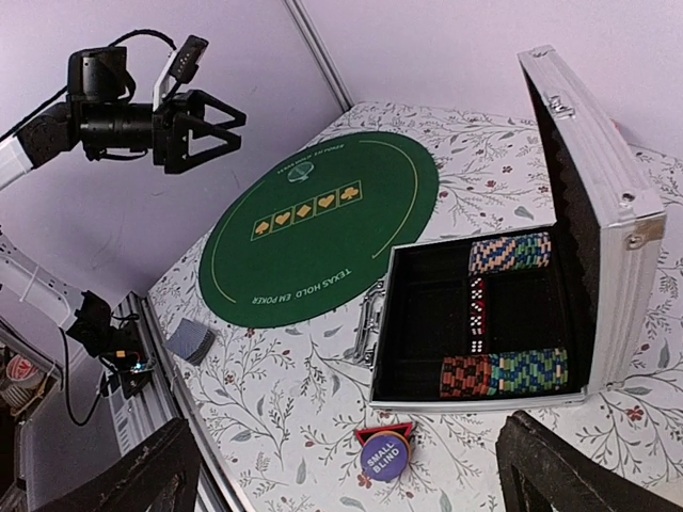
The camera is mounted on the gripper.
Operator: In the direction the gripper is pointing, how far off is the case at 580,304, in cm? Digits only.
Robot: 17.6
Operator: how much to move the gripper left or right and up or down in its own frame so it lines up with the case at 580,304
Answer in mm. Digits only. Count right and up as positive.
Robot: (219, -77)
